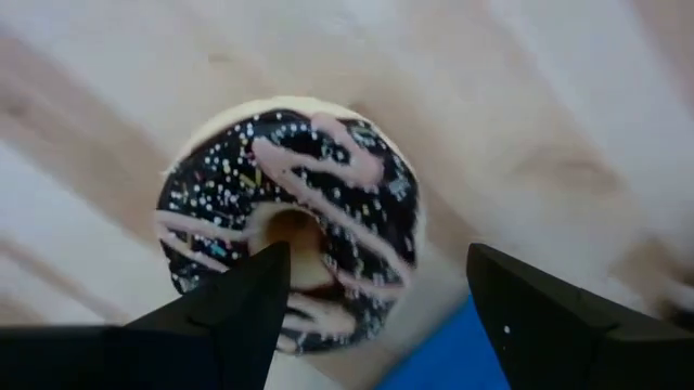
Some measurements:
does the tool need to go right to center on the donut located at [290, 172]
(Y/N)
N
